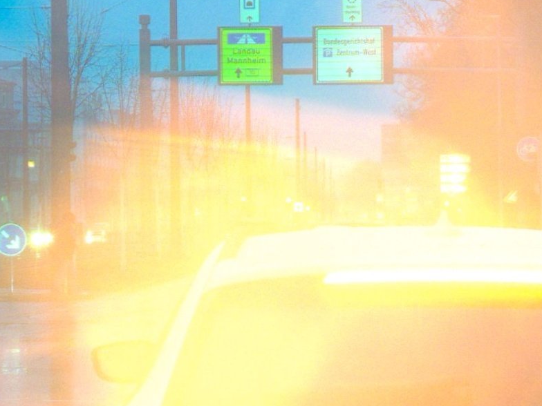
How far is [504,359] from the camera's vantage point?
489cm

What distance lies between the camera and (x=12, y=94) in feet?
162

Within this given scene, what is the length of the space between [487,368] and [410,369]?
0.16m

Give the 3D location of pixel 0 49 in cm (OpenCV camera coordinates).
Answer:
(-557, -315, 4929)

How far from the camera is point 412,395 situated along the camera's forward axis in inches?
191

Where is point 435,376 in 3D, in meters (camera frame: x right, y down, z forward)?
(0.34, 0.36, 4.90)

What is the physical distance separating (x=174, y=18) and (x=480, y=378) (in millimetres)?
64820

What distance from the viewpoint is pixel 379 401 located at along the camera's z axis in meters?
4.88

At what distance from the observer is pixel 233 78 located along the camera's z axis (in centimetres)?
6950

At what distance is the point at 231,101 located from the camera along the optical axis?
69547mm

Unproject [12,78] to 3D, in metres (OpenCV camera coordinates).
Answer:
(-4.86, -2.33, 44.96)

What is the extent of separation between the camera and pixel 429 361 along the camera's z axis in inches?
194

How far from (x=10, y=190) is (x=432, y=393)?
40.5 metres

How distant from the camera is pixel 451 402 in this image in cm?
489

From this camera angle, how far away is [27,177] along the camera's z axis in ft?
148
